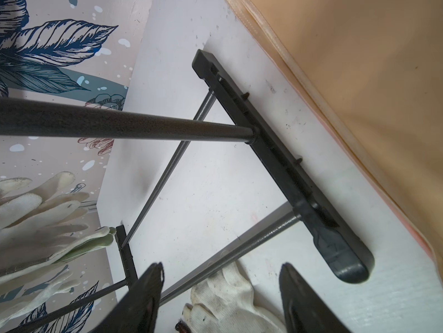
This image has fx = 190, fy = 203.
From where the picture was taken, the black garment rack at column 283, row 170 is about 0.190 m away.
The distance from the camera to the surface at column 333, row 121 is 0.166 m.
For the surface at column 299, row 57 versus the surface at column 92, row 260, the deeper object is the surface at column 92, row 260.
The camera's distance to the surface at column 360, row 64 comes out to 0.154 m.
The actual distance between the surface at column 299, row 57 and the black garment rack at column 283, row 170 is close to 0.103 m.
Relative to the camera, the surface at column 415, row 225 sits at a depth of 0.137 m.
Measured from the camera, the surface at column 366, row 312 is 0.169 m away.
